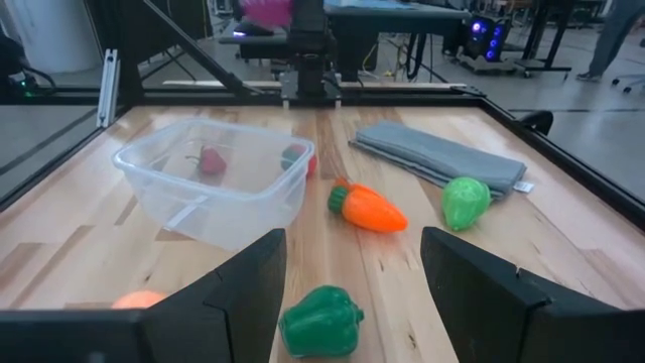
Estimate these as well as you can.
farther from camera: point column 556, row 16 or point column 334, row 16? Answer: point column 556, row 16
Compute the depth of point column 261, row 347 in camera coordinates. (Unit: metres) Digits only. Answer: 0.078
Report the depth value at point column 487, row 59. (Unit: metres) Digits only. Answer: 4.206
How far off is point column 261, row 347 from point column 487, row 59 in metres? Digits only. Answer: 4.932
